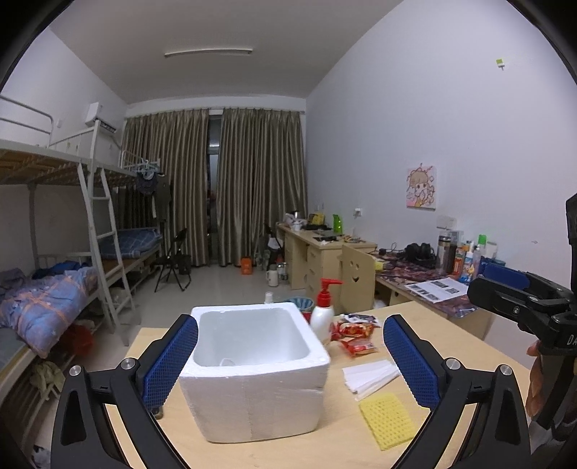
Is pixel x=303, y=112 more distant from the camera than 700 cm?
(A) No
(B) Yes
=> A
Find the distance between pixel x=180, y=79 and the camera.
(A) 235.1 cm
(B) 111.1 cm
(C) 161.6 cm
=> A
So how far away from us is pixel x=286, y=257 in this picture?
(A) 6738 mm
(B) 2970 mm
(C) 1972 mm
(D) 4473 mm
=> B
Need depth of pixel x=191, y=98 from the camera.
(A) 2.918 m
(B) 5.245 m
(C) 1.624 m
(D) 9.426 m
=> A
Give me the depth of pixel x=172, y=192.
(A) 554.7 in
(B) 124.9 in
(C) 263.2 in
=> B
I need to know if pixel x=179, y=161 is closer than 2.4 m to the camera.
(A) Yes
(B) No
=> B
